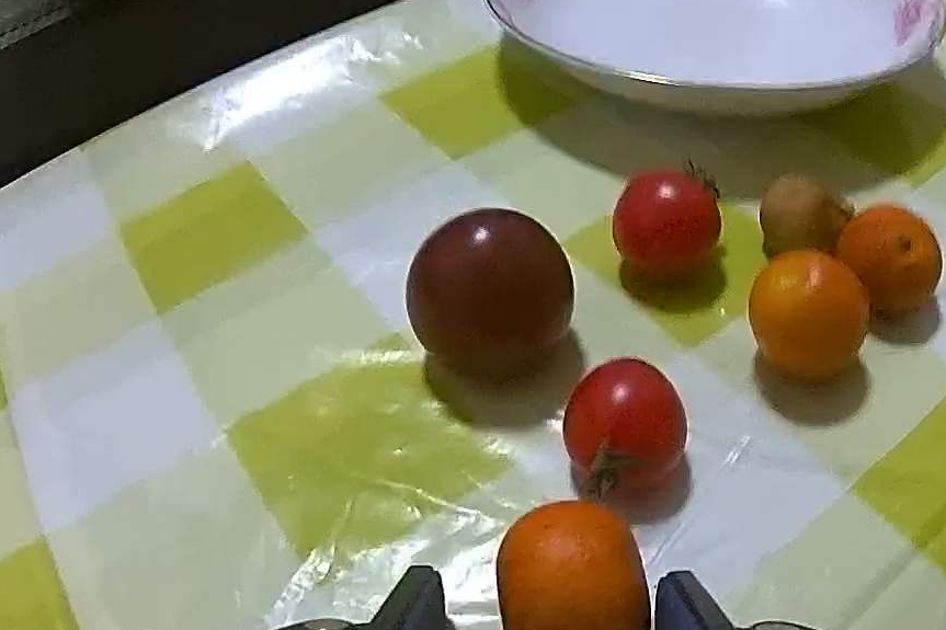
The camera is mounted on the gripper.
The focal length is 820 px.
<question>Measured side to side, is the large dark plum-coloured fruit @ <491, 293> larger than 2.1 centimeters? Yes or no?</question>
<answer>Yes.</answer>
<question>Quick one: depth of the red tomato @ <626, 430> in centimetres?</question>
<answer>Roughly 17.8 centimeters from the viewpoint.</answer>
<question>How far off is the orange fruit @ <573, 592> from whoever took this picture in centimetres?</question>
<answer>Estimated at 14.5 centimeters.</answer>
<question>Of the white plate @ <714, 0> and the large dark plum-coloured fruit @ <491, 293>, which one is farther from the camera?</question>
<answer>That would be the white plate.</answer>
<question>What's the depth to the green-and-white checked cloth @ <127, 340> in centimetres?</question>
<answer>The camera is 23.0 centimeters from the green-and-white checked cloth @ <127, 340>.</answer>
